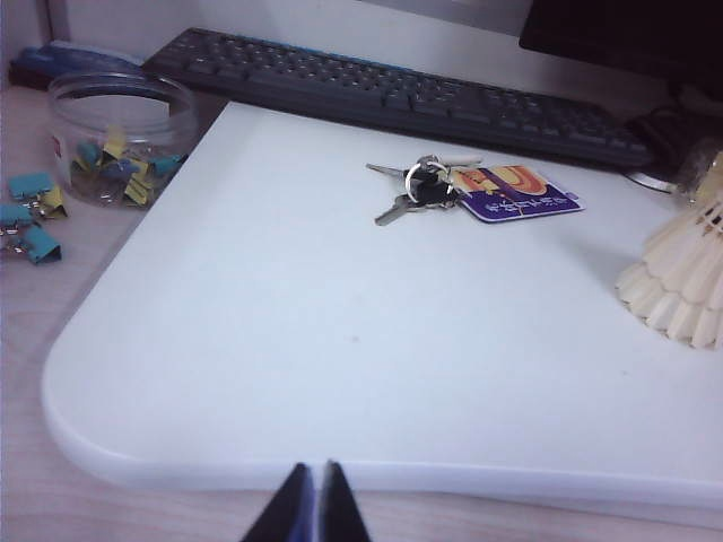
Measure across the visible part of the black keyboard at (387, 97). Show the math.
Physical size: about 46.2 cm
Endpoints: (157, 53), (662, 151)
Apparent size = sqrt((662 - 157)^2 + (151 - 53)^2) = 514 px
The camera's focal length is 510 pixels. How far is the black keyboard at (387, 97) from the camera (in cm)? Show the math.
Depth = focal length * physical size / apparent size = 510 * 46.2 / 514 = 45.8 cm
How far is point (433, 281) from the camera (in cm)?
28.9
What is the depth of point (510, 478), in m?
0.203
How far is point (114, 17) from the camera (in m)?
0.535
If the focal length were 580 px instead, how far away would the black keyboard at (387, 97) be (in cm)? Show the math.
Depth = focal length * physical size / apparent size = 580 * 46.2 / 514 = 52.1 cm
